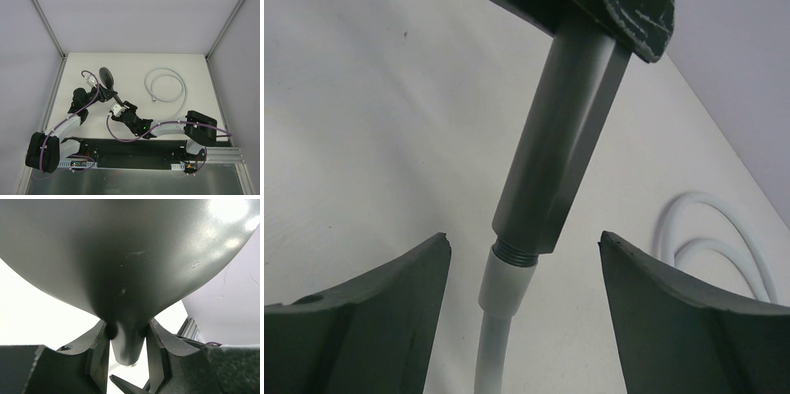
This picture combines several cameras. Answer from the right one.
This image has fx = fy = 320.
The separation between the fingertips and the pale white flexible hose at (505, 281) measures 2.4 centimeters.
